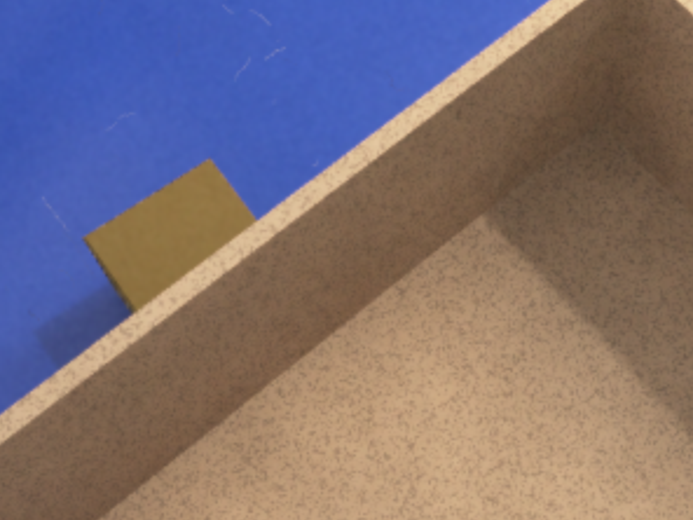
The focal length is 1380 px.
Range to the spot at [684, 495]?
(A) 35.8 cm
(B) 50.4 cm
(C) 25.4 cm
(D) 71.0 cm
B
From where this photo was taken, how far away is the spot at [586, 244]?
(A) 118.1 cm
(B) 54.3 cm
B
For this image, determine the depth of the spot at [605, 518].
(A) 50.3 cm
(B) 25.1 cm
A
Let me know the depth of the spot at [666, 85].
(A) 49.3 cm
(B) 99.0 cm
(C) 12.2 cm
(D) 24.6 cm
A
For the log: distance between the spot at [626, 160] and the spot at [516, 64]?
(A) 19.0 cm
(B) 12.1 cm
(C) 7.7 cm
B
